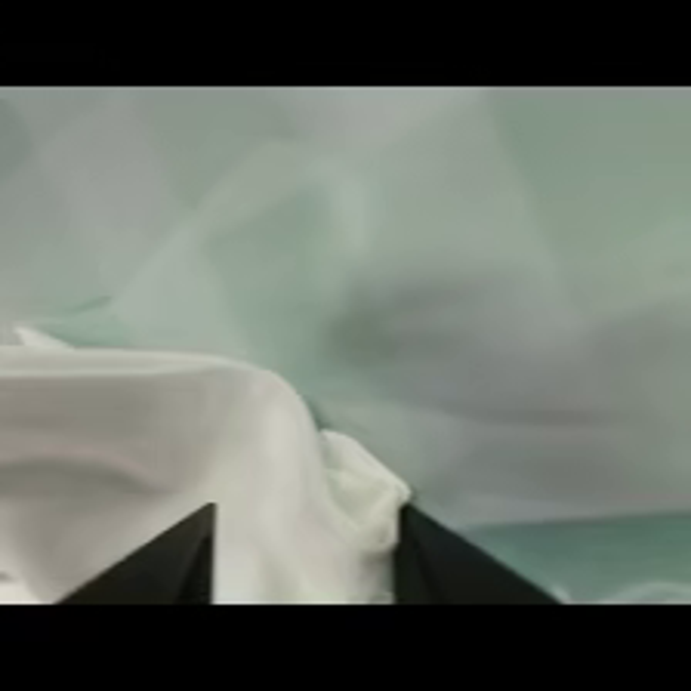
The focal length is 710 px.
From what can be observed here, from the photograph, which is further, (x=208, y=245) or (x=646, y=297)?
(x=208, y=245)

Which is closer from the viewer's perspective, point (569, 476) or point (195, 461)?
point (569, 476)

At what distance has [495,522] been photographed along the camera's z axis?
16.6cm

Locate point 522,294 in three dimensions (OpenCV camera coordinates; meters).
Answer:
(0.045, -0.018, 0.144)

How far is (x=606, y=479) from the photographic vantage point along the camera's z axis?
0.484ft

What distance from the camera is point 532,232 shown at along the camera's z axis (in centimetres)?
13.8

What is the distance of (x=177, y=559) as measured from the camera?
0.501 feet

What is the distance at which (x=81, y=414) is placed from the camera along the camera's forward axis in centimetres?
20.8

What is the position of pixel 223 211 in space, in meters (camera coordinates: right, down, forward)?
(-0.019, -0.043, 0.176)

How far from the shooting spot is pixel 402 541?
0.588ft

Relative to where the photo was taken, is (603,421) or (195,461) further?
(195,461)

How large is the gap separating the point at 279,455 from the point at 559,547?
0.230 feet

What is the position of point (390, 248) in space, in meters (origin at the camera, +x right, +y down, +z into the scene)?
(0.020, -0.030, 0.155)

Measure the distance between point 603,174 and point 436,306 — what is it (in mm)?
42

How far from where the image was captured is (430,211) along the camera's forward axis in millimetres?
148

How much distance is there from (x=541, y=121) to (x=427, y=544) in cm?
9.5

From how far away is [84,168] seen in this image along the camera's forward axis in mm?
196

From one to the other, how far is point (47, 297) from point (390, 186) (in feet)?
0.40

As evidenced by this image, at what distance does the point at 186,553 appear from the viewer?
0.519 feet

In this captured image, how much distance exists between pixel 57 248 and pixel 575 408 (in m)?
0.15

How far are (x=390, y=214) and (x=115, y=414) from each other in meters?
0.10
